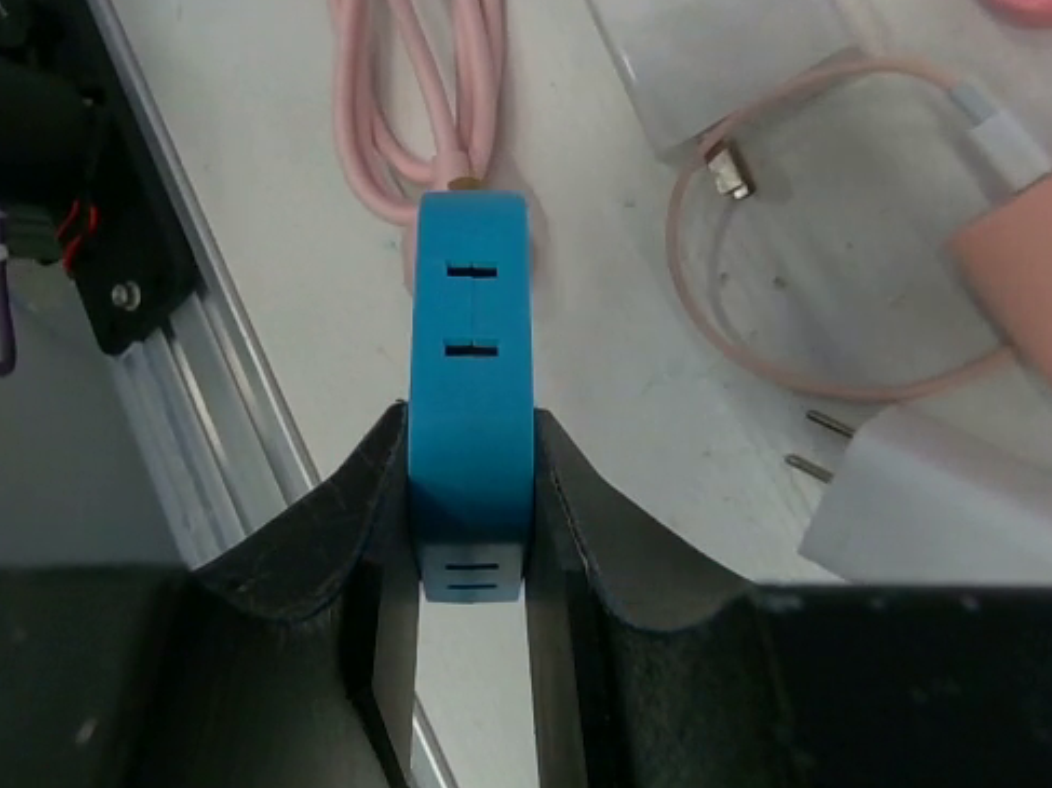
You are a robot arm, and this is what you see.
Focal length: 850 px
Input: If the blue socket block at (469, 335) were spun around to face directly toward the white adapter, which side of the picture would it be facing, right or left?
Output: right
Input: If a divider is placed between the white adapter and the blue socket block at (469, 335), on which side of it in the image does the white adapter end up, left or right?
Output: right
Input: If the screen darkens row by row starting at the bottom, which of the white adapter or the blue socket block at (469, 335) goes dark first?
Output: the white adapter
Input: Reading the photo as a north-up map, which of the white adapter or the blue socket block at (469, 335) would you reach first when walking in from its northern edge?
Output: the blue socket block
